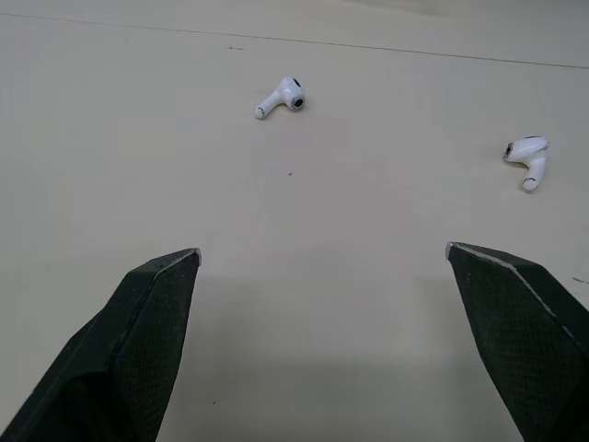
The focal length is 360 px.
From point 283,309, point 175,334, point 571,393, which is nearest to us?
point 571,393

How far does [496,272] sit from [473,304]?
0.047 feet

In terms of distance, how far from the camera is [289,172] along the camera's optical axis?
0.560 feet

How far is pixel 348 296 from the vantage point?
0.123 meters

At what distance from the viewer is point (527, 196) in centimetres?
17.1

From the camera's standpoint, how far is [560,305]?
0.064 metres

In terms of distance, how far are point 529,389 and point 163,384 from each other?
73 mm

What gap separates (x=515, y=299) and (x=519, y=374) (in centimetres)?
1.5

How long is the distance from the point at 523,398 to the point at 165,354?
0.239 feet

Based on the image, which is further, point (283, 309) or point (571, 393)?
point (283, 309)

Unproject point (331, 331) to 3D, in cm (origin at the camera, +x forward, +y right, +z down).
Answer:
(11.6, 1.1, 3.6)

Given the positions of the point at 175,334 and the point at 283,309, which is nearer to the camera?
the point at 175,334

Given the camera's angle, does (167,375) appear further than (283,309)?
No

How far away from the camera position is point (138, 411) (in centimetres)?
6.3

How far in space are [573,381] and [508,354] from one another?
0.050ft

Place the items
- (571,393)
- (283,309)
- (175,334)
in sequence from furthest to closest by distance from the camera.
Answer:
(283,309) > (175,334) > (571,393)

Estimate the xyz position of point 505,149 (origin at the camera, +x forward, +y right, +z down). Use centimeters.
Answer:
(19.1, 11.3, -3.9)

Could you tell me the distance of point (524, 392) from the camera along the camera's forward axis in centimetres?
6.9

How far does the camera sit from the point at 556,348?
0.061 meters

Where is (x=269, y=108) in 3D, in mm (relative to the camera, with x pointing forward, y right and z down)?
(193, -15, -61)

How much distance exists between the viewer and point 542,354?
0.064 metres

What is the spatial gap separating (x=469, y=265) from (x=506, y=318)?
0.019m

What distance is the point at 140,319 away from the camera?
0.064 metres
